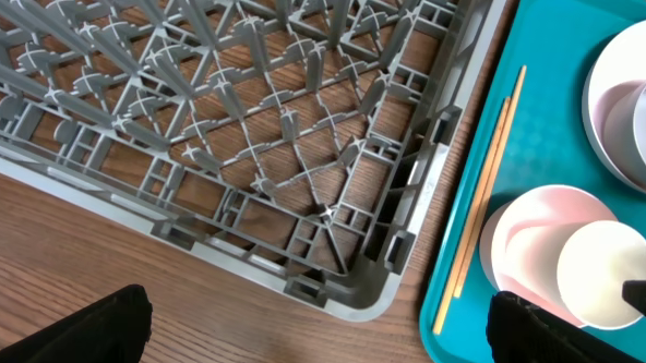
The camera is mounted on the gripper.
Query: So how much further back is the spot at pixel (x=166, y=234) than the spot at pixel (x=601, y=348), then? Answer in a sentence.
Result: The range offset of the spot at pixel (x=166, y=234) beyond the spot at pixel (x=601, y=348) is 7.0 in.
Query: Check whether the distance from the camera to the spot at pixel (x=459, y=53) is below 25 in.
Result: yes
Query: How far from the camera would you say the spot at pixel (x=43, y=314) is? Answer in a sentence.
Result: Measured from the camera, the spot at pixel (x=43, y=314) is 12.4 in away.
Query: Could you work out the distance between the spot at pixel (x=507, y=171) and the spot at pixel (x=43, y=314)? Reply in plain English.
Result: Straight-line distance, the spot at pixel (x=507, y=171) to the spot at pixel (x=43, y=314): 17.9 in.
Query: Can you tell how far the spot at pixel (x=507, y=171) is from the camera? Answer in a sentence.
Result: The z-distance from the camera to the spot at pixel (x=507, y=171) is 13.8 in.
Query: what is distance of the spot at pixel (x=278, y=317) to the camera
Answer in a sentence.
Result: The depth at the spot at pixel (x=278, y=317) is 12.9 in.
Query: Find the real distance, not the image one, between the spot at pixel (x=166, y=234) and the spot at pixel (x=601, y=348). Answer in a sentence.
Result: Between the spot at pixel (x=166, y=234) and the spot at pixel (x=601, y=348), the distance is 9.3 in.
